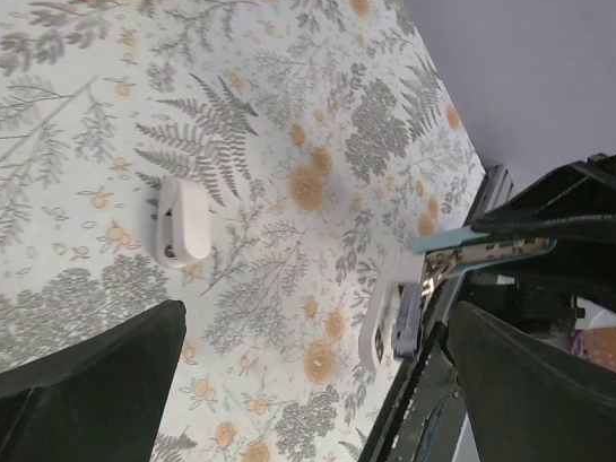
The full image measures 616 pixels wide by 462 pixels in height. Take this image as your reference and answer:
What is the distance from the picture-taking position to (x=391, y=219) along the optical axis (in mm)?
542

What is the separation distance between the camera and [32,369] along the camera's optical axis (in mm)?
88

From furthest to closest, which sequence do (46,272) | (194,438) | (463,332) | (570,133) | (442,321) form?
(570,133)
(442,321)
(194,438)
(46,272)
(463,332)

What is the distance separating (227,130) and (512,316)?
427 mm

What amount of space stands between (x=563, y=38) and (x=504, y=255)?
0.497 m

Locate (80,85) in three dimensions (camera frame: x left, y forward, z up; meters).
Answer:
(0.157, 0.313, 0.101)

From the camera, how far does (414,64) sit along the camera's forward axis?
25.06 inches

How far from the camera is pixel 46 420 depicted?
0.076 meters

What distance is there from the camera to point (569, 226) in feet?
0.870

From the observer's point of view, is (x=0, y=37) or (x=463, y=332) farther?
(x=0, y=37)

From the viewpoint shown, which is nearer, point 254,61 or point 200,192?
point 200,192

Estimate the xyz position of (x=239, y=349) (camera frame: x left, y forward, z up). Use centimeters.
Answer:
(5.7, 36.5, -9.9)

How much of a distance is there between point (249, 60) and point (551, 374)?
403 mm

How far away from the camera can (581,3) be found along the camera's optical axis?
59.7 cm

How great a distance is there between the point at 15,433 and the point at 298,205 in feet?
1.232

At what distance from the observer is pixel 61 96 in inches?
11.92

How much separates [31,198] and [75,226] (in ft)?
0.098

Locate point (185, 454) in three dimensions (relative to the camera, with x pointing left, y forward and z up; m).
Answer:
(0.090, 0.319, -0.166)

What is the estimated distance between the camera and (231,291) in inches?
14.53

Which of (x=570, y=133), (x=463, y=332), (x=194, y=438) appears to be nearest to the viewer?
(x=463, y=332)

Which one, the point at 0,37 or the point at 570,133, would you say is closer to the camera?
the point at 0,37

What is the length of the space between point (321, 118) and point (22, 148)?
0.941 feet

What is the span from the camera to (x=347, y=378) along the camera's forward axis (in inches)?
17.60
